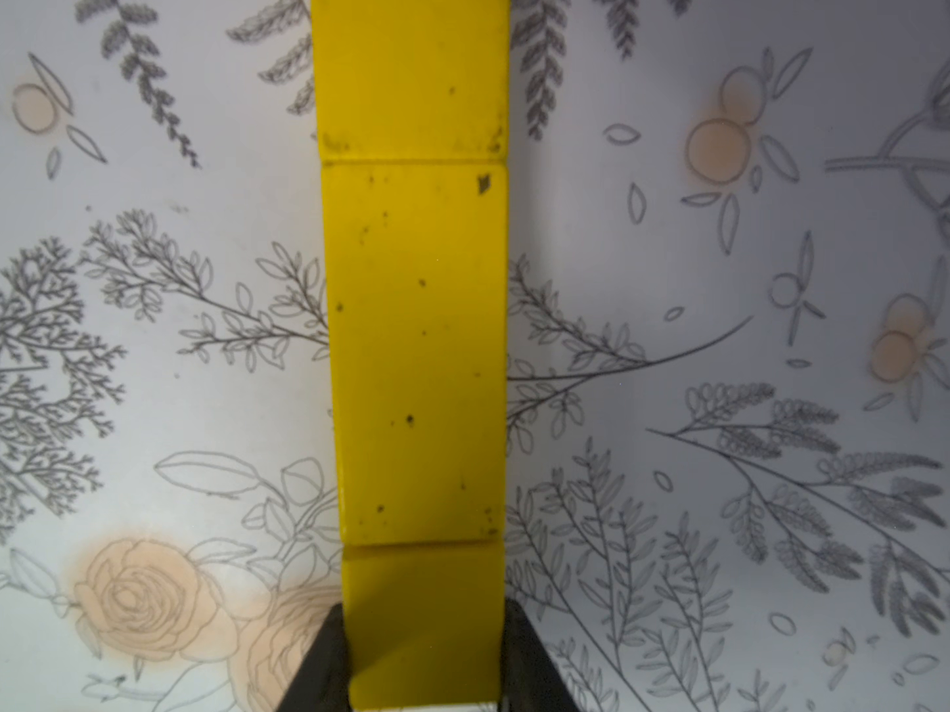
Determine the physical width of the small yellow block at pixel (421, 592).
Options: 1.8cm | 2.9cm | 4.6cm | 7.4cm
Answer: 2.9cm
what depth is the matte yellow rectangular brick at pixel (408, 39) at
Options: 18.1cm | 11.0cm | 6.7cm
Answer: 6.7cm
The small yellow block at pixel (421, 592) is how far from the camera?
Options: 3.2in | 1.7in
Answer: 3.2in
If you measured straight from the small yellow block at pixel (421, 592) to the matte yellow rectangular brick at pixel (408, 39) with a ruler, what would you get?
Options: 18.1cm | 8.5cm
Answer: 8.5cm
